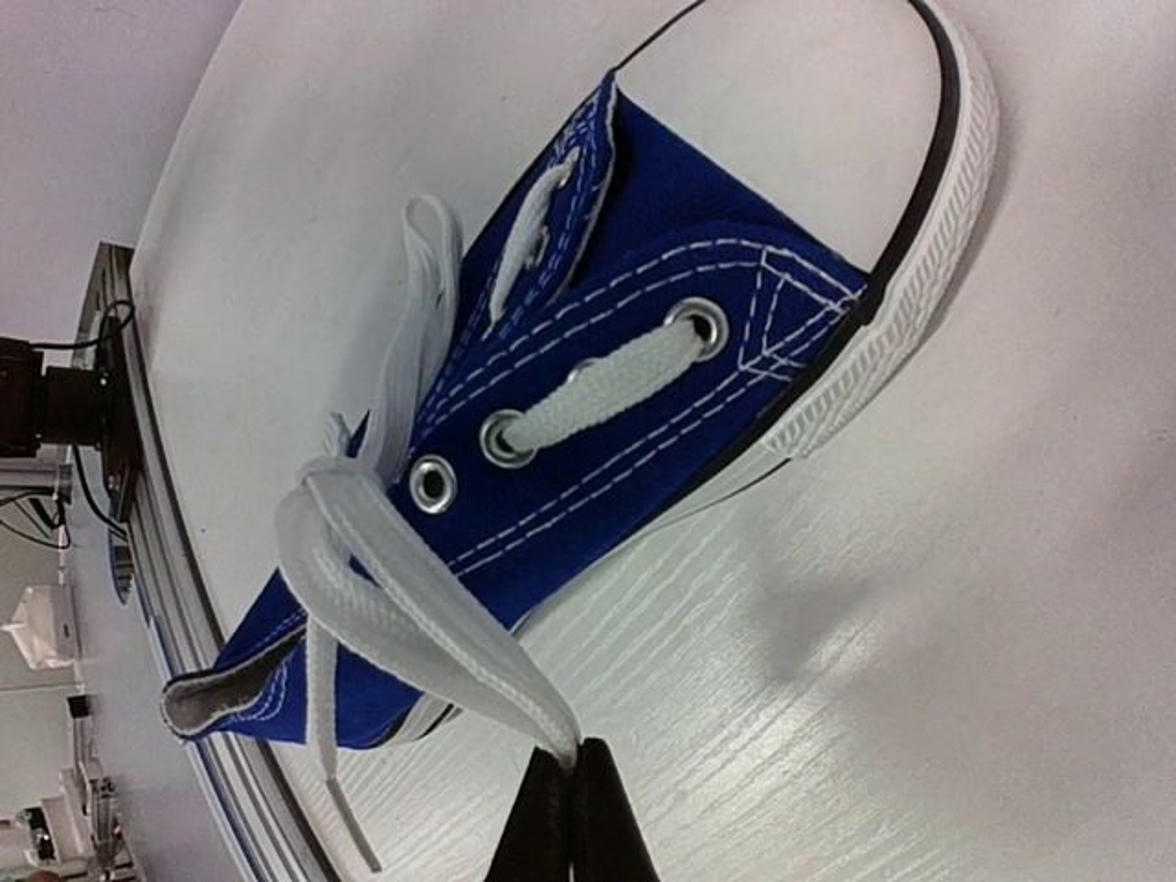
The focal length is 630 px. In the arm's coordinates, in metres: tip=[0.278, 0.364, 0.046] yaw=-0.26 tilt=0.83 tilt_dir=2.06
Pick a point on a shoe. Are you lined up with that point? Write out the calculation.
Shoe: at (721, 258)
Spot straight below the gripper: (712, 689)
Gap right in the picture ≈ 0.024 m
Gap up in the picture ≈ 0.077 m
Picture right, in the arm's axes = (cos(yaw), sin(yaw)) = (cos(-0.26), sin(-0.26)) = (0.966, -0.257)
Picture up, in the arm's axes = (-sin(yaw), cos(yaw)) = (0.257, 0.966)
Move = gap right × picture right + gap up × picture up = 0.024 × (0.966, -0.257) + 0.077 × (0.257, 0.966) = (0.043, 0.068) m
Goal = tip + move = (0.278, 0.364) + (0.043, 0.068) = (0.321, 0.432) m
Length of the move = √(0.043² + 0.068²) = 0.080 m
Lined up (within 0.02 m)? 0.080 ≥ 0.02, so no
